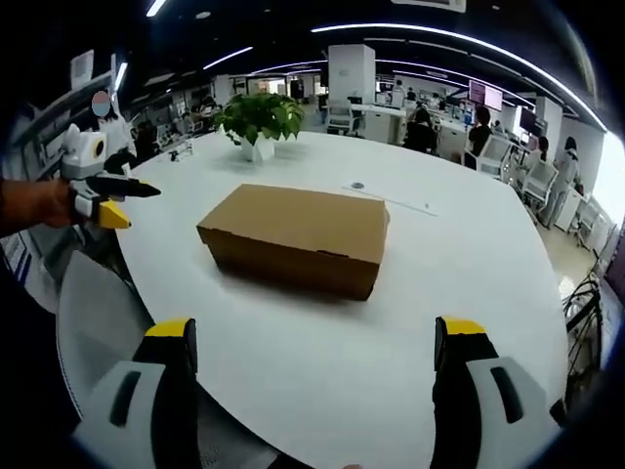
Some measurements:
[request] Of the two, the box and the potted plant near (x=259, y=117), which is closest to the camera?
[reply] the box
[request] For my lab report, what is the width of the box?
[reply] 17.1 cm
